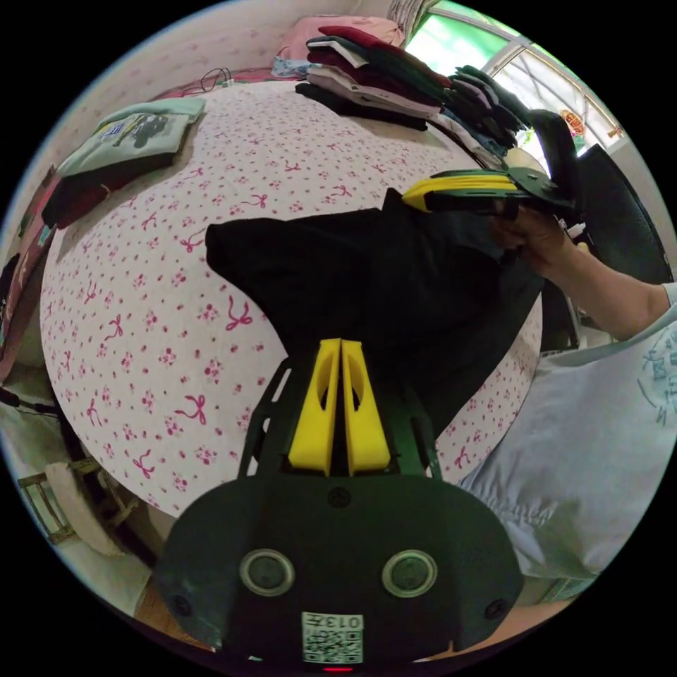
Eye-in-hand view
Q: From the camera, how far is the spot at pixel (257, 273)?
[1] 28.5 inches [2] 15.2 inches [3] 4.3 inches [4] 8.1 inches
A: [4]
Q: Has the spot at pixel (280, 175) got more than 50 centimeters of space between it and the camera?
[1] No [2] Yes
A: [1]
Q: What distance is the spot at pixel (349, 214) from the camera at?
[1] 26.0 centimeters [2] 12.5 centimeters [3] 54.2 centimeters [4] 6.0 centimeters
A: [1]
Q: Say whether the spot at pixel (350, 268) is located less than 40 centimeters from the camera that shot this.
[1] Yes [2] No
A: [1]
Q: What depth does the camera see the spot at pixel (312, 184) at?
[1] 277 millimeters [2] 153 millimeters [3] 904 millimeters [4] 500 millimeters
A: [1]
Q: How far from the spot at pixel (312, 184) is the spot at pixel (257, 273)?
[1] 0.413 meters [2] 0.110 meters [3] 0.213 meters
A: [3]
